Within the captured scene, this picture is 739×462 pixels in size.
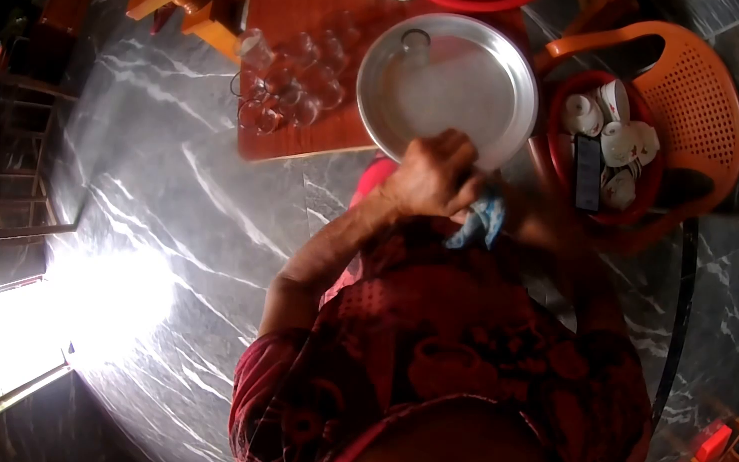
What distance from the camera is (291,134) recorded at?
1.758 feet

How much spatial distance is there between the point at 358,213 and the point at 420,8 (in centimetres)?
45.4

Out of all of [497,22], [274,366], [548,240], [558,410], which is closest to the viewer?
[558,410]

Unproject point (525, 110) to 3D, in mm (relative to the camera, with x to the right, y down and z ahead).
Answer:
(267, -209, 455)

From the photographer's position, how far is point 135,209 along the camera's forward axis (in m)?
1.179

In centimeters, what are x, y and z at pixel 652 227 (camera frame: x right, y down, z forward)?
(62.8, 0.0, 46.8)

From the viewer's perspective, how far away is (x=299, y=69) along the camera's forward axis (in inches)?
20.43

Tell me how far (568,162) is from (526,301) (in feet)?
1.305

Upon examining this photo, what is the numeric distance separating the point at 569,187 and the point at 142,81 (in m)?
1.858

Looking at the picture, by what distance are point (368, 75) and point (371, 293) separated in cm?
38.4

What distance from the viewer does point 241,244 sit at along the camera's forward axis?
3.468 ft

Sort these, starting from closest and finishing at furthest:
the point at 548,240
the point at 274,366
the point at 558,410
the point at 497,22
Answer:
the point at 558,410
the point at 274,366
the point at 548,240
the point at 497,22

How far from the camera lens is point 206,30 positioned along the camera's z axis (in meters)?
0.677

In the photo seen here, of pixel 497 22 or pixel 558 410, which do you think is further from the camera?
pixel 497 22

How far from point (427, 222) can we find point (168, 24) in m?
1.689

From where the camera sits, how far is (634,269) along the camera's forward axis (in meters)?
0.908

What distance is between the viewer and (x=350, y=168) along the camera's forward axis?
40.54 inches

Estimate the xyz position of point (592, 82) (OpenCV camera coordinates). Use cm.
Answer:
(50.7, -34.4, 50.9)

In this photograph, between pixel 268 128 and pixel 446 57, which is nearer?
pixel 446 57

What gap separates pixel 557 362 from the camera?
0.220 meters

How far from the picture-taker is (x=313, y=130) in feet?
1.738

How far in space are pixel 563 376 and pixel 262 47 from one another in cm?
67.4

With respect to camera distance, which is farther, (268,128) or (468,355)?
(268,128)
